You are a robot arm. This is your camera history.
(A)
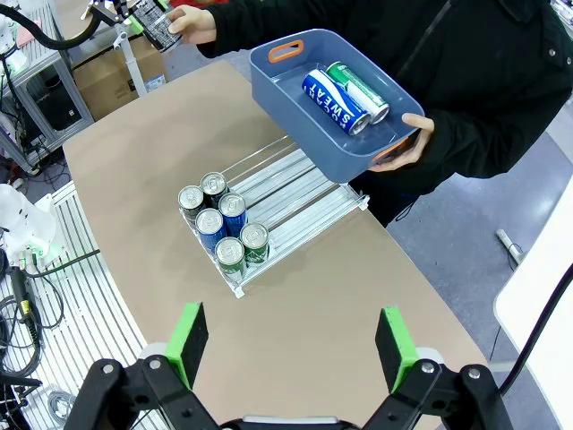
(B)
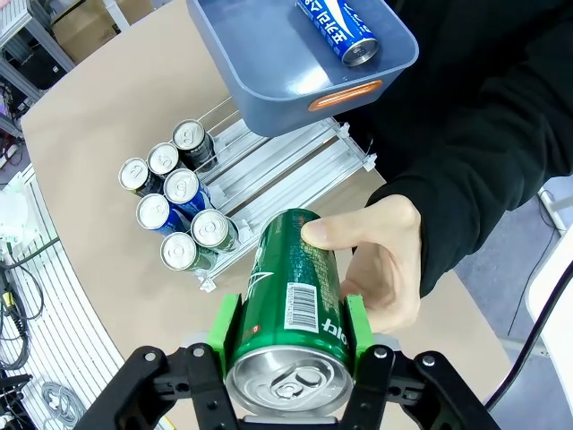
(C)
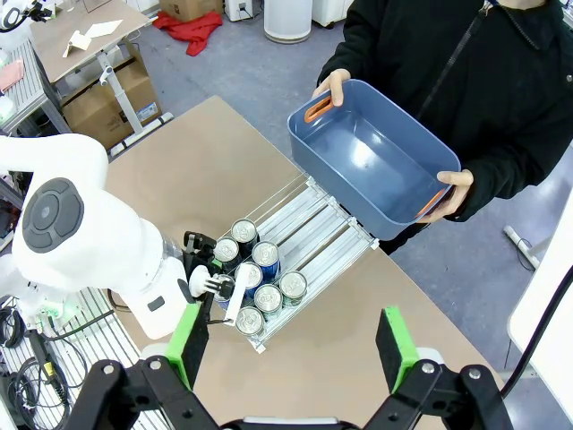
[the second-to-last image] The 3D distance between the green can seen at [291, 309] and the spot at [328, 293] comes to 23 mm.
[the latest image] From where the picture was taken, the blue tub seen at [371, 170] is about 610 mm away.
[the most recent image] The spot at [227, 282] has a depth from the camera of 377 mm.
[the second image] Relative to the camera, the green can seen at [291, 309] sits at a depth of 114 mm.
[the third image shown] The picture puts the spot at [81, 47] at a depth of 1174 mm.
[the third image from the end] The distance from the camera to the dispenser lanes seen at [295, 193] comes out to 771 mm.
